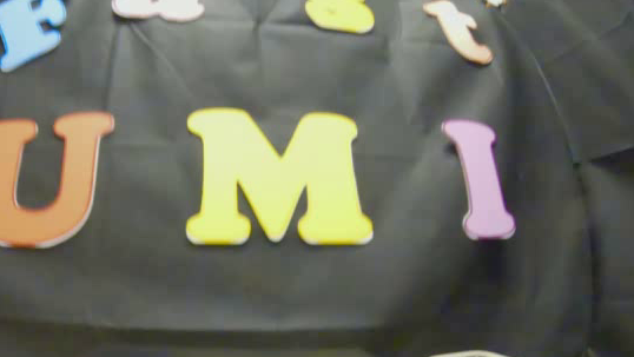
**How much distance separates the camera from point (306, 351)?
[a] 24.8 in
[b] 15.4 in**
[b]

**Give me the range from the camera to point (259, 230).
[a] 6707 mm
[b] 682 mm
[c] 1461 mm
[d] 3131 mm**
[b]

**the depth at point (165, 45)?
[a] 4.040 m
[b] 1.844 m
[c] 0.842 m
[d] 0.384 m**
[c]

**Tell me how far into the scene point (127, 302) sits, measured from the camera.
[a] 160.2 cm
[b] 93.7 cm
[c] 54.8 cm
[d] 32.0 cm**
[c]

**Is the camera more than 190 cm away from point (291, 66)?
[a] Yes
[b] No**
[b]

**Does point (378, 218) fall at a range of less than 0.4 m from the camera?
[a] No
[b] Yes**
[a]

